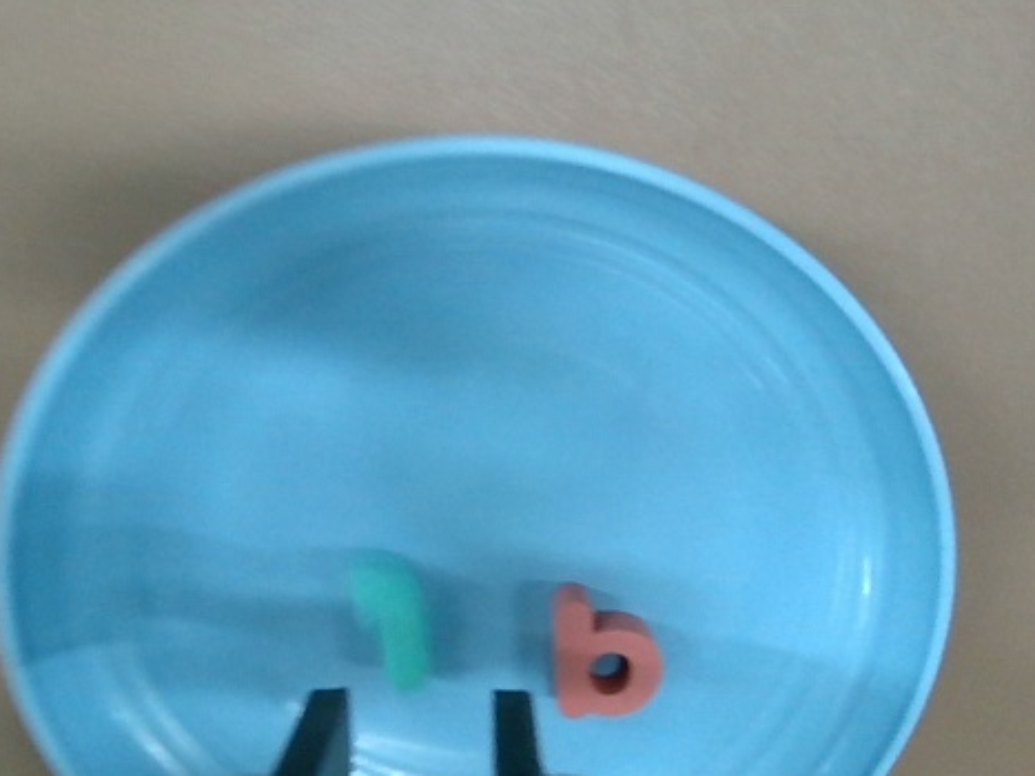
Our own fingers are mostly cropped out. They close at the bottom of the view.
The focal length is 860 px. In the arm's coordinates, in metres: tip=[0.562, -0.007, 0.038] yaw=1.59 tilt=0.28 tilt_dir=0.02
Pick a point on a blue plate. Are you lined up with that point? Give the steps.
Blue plate: pixel (798, 342)
Spot straight below the gripper: (427, 619)
Error right in the picture ~ 0.077 m
Error up in the picture ~ 0.068 m
Picture right, in the arm's axes = (cos(yaw), sin(yaw)) = (cos(1.59), sin(1.59)) = (-0.019, 1.000)
Picture up, in the arm's axes = (-sin(yaw), cos(yaw)) = (-1.000, -0.019)
Move = error right * picture right + error up * picture up = 0.077 * (-0.019, 1.000) + 0.068 * (-1.000, -0.019) = (-0.069, 0.076) m
Goal = tip + move = (0.562, -0.007) + (-0.069, 0.076) = (0.493, 0.069) m
Length of the move = sqrt((-0.069)**2 + 0.076**2) = 0.103 m
Lined up (within 0.02 m)? 0.103 >= 0.02, so no
